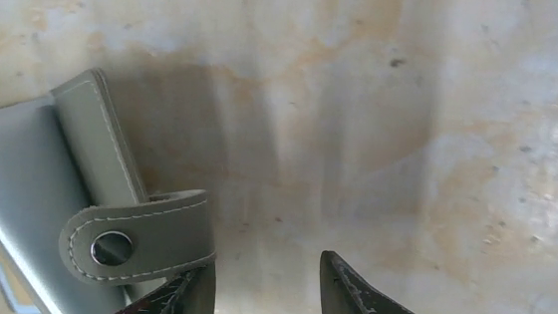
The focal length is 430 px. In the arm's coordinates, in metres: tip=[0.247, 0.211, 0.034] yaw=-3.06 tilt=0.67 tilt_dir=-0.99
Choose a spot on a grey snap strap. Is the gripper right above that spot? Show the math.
Grey snap strap: at (153, 236)
Spot straight below the gripper: (287, 239)
Offset right in the picture ~ -0.015 m
Offset up in the picture ~ 0.020 m
Picture right, in the arm's axes = (cos(yaw), sin(yaw)) = (cos(-3.06), sin(-3.06)) = (-0.997, -0.082)
Picture up, in the arm's axes = (-sin(yaw), cos(yaw)) = (0.082, -0.997)
Move = offset right * picture right + offset up * picture up = -0.015 * (-0.997, -0.082) + 0.020 * (0.082, -0.997) = (0.017, -0.019) m
New position = tip + move = (0.247, 0.211) + (0.017, -0.019) = (0.264, 0.192) m
Length of the move = sqrt(0.017**2 + (-0.019)**2) = 0.025 m
Lined up (within 0.02 m)? 0.025 >= 0.02, so no
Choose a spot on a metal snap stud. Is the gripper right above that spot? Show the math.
Metal snap stud: at (113, 244)
Spot straight below the gripper: (287, 239)
Offset right in the picture ~ -0.020 m
Offset up in the picture ~ 0.021 m
Picture right, in the arm's axes = (cos(yaw), sin(yaw)) = (cos(-3.06), sin(-3.06)) = (-0.997, -0.082)
Picture up, in the arm's axes = (-sin(yaw), cos(yaw)) = (0.082, -0.997)
Move = offset right * picture right + offset up * picture up = -0.020 * (-0.997, -0.082) + 0.021 * (0.082, -0.997) = (0.022, -0.019) m
New position = tip + move = (0.247, 0.211) + (0.022, -0.019) = (0.269, 0.192) m
Length of the move = sqrt(0.022**2 + (-0.019)**2) = 0.029 m
Lined up (within 0.02 m)? 0.029 >= 0.02, so no
